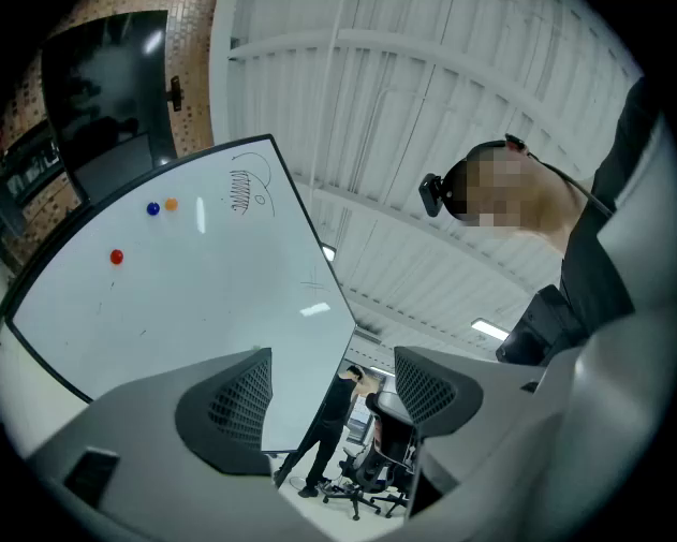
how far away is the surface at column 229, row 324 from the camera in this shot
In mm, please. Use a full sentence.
The surface at column 229, row 324 is at a depth of 394 mm.
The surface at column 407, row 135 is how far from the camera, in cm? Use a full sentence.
From where the picture was taken, the surface at column 407, row 135 is about 110.0 cm away.
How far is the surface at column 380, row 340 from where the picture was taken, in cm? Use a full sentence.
The depth of the surface at column 380, row 340 is 369.7 cm.
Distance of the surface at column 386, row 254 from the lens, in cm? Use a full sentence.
From where the picture was taken, the surface at column 386, row 254 is about 210.1 cm away.
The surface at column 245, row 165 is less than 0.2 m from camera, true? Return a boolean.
false
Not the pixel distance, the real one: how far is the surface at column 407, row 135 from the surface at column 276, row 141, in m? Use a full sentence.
The direct distance between the surface at column 407, row 135 and the surface at column 276, row 141 works out to 1.437 m.
